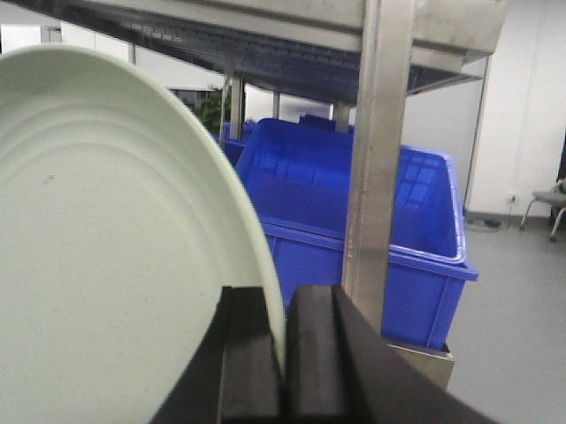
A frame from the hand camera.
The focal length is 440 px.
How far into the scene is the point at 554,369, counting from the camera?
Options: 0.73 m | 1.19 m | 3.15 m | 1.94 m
1.94 m
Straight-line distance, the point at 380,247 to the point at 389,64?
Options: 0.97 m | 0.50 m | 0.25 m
0.25 m
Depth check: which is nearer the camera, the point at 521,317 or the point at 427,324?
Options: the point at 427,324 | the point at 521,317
the point at 427,324
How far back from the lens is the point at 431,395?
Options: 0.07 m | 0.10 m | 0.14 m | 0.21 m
0.07 m
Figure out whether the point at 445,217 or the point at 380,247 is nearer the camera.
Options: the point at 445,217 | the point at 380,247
the point at 380,247
